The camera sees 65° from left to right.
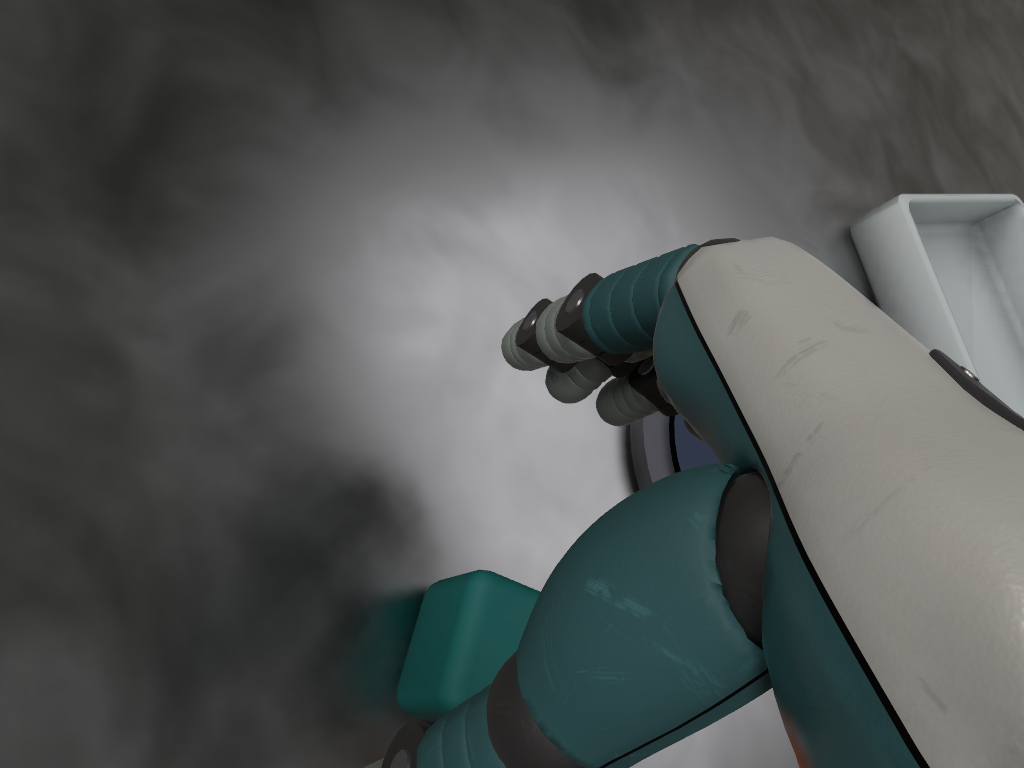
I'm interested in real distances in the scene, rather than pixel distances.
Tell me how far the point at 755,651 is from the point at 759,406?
0.030m

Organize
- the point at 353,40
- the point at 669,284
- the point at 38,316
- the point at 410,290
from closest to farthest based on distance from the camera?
the point at 669,284 → the point at 38,316 → the point at 410,290 → the point at 353,40

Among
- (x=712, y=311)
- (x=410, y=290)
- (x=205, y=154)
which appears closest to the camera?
(x=712, y=311)

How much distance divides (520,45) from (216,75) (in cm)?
14.1

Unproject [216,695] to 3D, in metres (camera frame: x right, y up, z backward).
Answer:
(-0.078, -0.083, -0.215)

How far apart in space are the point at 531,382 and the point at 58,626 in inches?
6.62

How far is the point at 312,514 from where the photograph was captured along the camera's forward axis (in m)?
0.244

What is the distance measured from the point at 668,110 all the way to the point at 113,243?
269mm

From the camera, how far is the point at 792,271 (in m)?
0.122

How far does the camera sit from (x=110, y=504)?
0.216 meters

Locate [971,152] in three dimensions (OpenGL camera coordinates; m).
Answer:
(0.320, 0.161, -0.565)

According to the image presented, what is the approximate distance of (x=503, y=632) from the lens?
0.728 feet

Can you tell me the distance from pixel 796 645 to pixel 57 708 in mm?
188

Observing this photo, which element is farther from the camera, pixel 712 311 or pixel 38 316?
pixel 38 316

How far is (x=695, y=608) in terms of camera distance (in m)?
0.095

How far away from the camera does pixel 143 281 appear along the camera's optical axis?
0.240 meters

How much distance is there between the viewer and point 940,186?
0.524 meters

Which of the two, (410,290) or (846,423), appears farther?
(410,290)

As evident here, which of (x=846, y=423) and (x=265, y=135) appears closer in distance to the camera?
(x=846, y=423)

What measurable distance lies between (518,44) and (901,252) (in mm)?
226

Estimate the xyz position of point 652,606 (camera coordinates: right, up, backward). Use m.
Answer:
(0.017, -0.027, -0.098)

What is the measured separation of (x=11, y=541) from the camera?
202mm

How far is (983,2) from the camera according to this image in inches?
26.32
